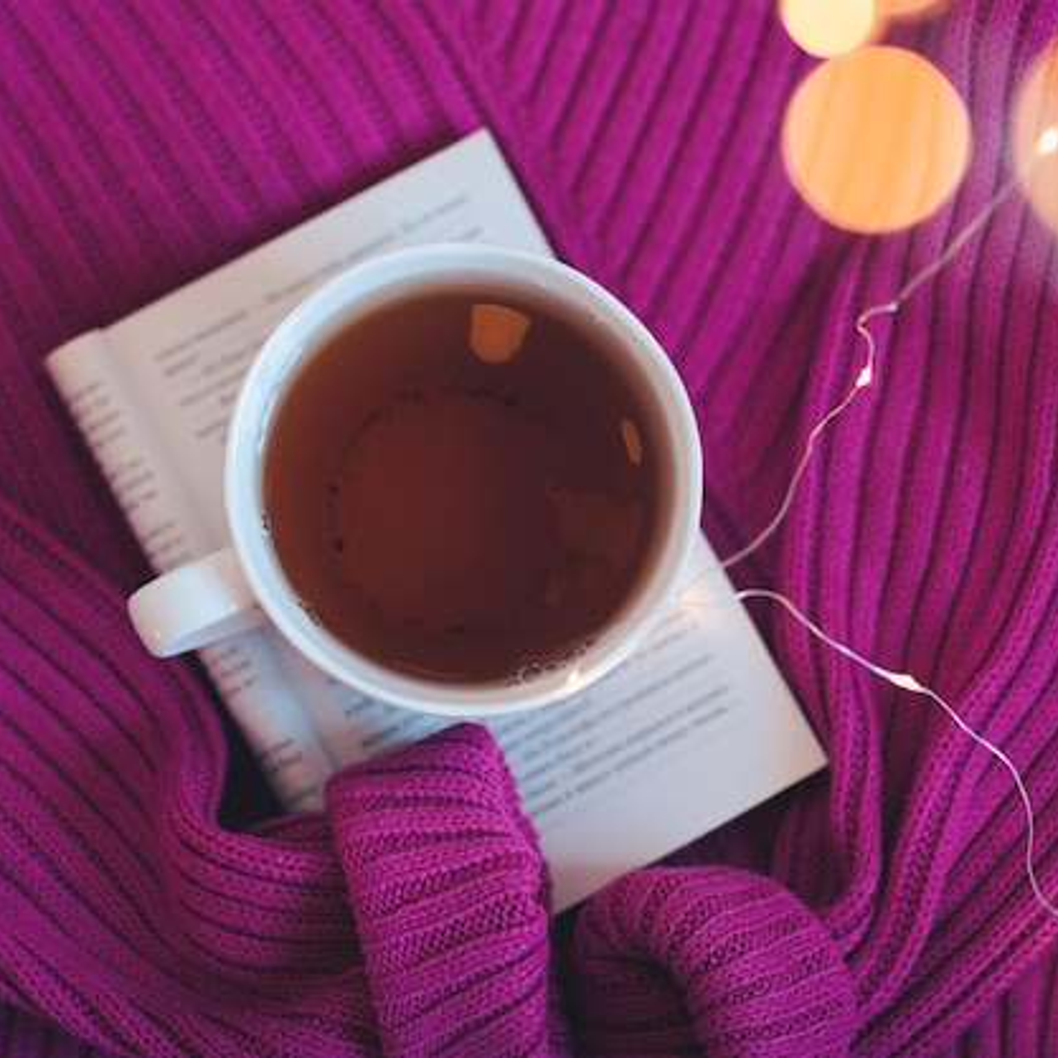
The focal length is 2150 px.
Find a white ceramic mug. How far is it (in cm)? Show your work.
Position in the image: (252, 544)
Edges: (135, 620), (678, 376)
Size in the image = √((678 - 135)² + (620 - 376)²) = 595 px
Physical size ≈ 12.4 cm
Distance from the camera = focal length · physical size / size in the image = 2150 · 12.4 / 595 = 44.8 cm
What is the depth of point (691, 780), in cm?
50.4
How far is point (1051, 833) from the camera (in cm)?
48.6
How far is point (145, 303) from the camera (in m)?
0.516
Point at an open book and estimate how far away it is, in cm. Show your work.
Position in the image: (313, 726)
Edges: (161, 300), (716, 825)
Size in the image = √((716 - 161)² + (825 - 300)²) = 764 px
Physical size ≈ 18.0 cm
Distance from the camera = focal length · physical size / size in the image = 2150 · 18.0 / 764 = 50.7 cm
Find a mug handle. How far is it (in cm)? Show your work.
Position in the image: (194, 605)
Edges: (135, 627), (247, 584)
Size in the image = √((247 - 135)² + (627 - 584)²) = 120 px
Physical size ≈ 2.4 cm
Distance from the camera = focal length · physical size / size in the image = 2150 · 2.4 / 120 = 43.0 cm
